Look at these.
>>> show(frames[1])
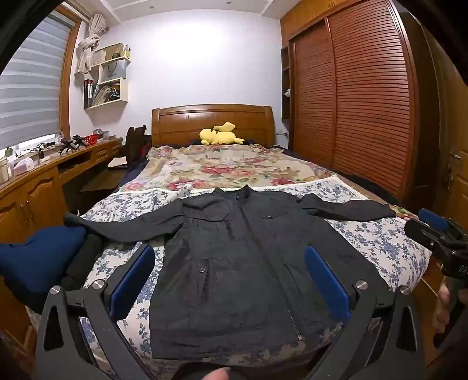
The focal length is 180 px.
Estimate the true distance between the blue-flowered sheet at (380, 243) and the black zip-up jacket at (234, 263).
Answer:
47 cm.
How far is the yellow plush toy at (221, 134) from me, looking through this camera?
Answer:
173 cm.
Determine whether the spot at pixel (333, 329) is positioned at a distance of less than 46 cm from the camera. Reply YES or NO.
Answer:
YES.
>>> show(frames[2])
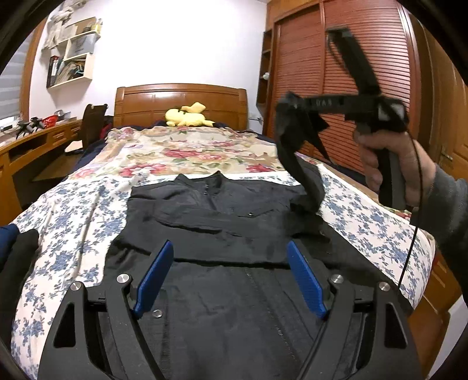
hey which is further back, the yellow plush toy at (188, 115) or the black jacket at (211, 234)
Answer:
The yellow plush toy.
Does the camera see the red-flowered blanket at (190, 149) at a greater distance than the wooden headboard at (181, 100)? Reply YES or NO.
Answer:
NO.
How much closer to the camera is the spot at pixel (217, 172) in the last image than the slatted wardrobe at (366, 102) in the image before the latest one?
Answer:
12 cm.
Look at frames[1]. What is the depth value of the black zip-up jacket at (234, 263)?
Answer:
39 cm.
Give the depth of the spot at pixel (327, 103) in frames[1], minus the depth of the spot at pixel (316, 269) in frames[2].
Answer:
103 cm.
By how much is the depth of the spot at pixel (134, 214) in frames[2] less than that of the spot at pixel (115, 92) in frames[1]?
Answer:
108 cm.
